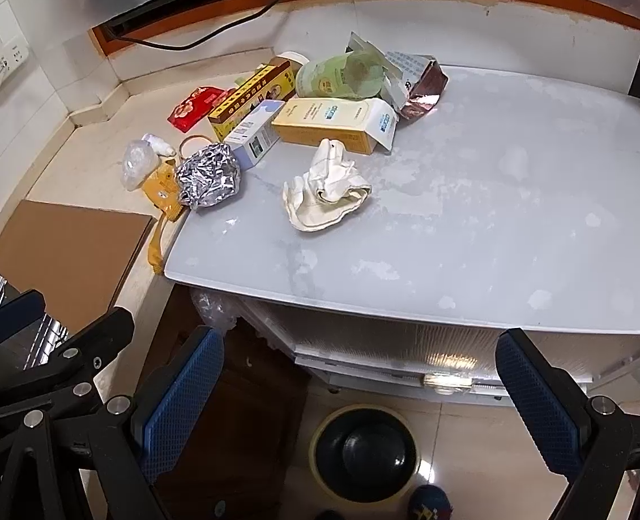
Find the distance between point 264,284 and the camera. I need it in m. Tell me briefly.
Estimated at 0.323 metres.
Can you tell how far point 502,123 is from the camera, in m? Tell me briefly.
Depth: 0.366 metres.
Does point 202,49 or point 455,181 sit farther from the camera? Answer in a sentence.
Point 202,49 sits farther back.
What's the z-distance of point 242,250 from the camera, in m? Answer in a sentence.
I'd estimate 0.348 metres.
So how far away from us is point 305,243 in this picture, in m? Tell me briefly.
0.336 metres, roughly.
How long would a straight line from point 242,250 to point 122,140 be, in m? Tell me briefly.
Roughly 0.400 metres.
